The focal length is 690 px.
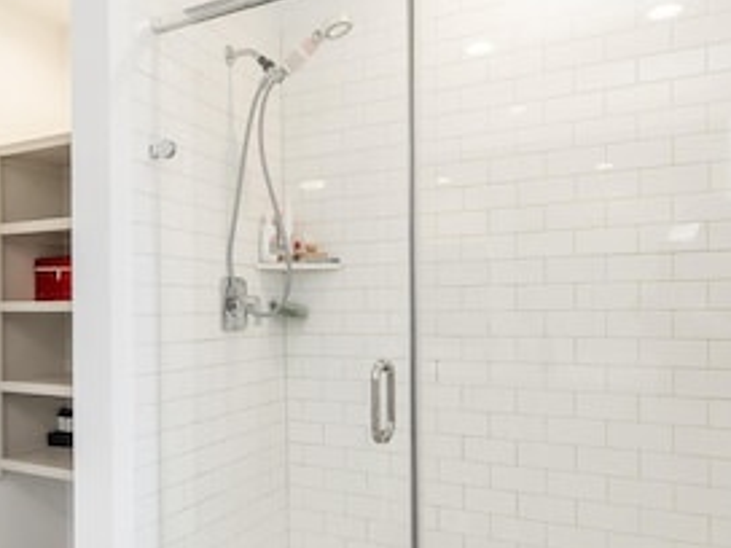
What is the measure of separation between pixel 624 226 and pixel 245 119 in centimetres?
115

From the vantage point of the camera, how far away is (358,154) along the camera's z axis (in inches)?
94.2

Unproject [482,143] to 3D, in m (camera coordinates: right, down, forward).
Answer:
(0.32, -0.40, 2.38)

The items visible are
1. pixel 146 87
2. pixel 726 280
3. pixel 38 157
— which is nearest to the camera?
pixel 146 87

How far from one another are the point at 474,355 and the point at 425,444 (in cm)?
35

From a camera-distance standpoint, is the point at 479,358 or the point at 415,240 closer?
the point at 415,240

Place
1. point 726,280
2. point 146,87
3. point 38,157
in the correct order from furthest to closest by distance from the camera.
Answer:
point 38,157 > point 726,280 > point 146,87

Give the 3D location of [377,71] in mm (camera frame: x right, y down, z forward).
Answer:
(3, -652, 2357)

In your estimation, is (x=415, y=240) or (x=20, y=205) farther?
(x=20, y=205)

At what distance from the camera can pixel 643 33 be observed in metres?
2.27

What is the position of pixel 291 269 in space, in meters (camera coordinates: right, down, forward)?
(-0.27, -0.01, 2.34)

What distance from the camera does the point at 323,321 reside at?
7.82 ft

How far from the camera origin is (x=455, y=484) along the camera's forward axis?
7.85 ft

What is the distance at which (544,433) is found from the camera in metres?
2.33

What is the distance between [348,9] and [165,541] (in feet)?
5.47

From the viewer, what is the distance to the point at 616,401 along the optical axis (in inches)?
89.7

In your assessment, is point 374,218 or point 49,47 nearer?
point 374,218

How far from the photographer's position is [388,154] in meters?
2.35

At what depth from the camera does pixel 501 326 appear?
2370 mm

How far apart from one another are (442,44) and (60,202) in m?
1.65

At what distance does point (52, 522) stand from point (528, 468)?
1926 millimetres

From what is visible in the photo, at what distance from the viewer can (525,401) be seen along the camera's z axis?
235 centimetres

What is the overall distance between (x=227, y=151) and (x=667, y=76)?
125 cm
